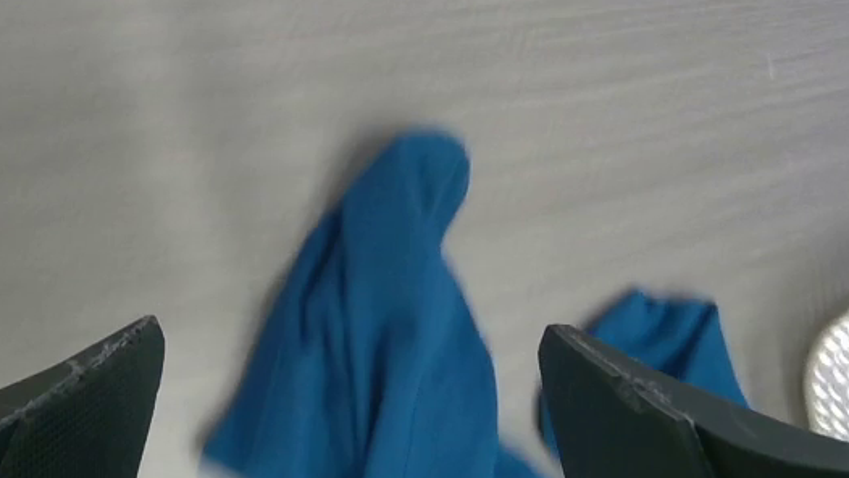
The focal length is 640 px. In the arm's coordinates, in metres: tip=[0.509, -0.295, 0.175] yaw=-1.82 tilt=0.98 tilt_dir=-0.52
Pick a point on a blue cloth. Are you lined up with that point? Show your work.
Blue cloth: pixel (360, 419)
Where the gripper would land if it went straight down: (236, 313)
Error right in the image ≈ 0.049 m
Error up in the image ≈ -0.046 m
Image right, in the arm's axes = (cos(yaw), sin(yaw)) = (cos(-1.82), sin(-1.82)) = (-0.247, -0.969)
Image up, in the arm's axes = (-sin(yaw), cos(yaw)) = (0.969, -0.247)
Move = error right * image right + error up * image up = 0.049 * (-0.247, -0.969) + (-0.046) * (0.969, -0.247) = (-0.057, -0.036) m
New position = tip + move = (0.509, -0.295) + (-0.057, -0.036) = (0.452, -0.331) m
Length of the move = sqrt((-0.057)^2 + (-0.036)^2) = 0.067 m
Lined up (within 0.02 m)? 0.067 >= 0.02, so no
